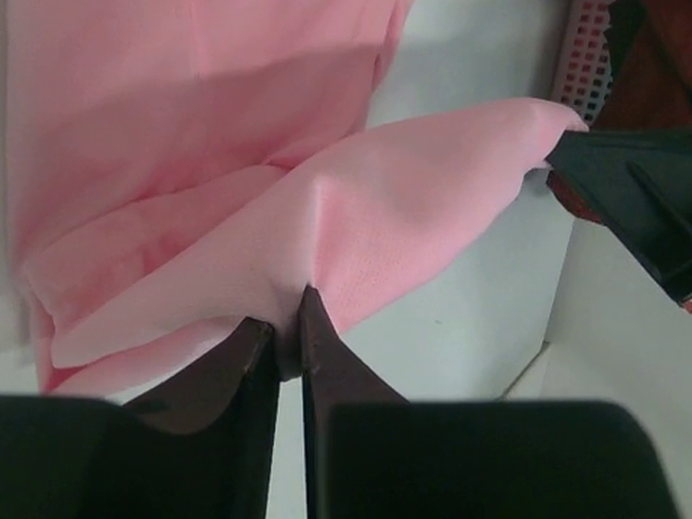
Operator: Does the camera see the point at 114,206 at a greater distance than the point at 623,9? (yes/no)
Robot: no
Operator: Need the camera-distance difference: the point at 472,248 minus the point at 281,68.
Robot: 11.4 in
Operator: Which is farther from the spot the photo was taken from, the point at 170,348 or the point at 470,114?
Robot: the point at 470,114
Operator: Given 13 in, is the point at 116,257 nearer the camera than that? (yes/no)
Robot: yes
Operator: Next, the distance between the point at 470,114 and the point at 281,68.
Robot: 3.4 in
